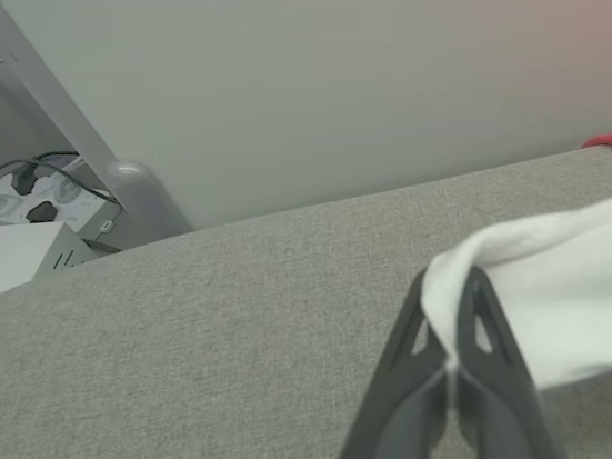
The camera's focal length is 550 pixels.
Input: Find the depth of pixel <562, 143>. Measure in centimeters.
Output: 47 cm
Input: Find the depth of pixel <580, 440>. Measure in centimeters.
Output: 15 cm
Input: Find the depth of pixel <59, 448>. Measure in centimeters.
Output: 22 cm
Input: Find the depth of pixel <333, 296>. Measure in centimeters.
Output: 22 cm
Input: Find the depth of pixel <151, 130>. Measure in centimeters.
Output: 50 cm
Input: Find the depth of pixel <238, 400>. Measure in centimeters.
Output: 20 cm
